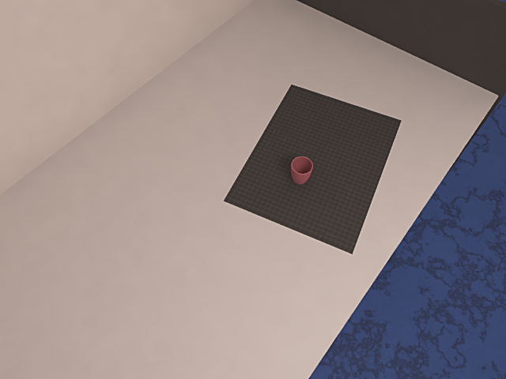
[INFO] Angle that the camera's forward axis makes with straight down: 31 deg
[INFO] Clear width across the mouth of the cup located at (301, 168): 0.045 m
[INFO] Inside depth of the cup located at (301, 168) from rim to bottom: 0.051 m
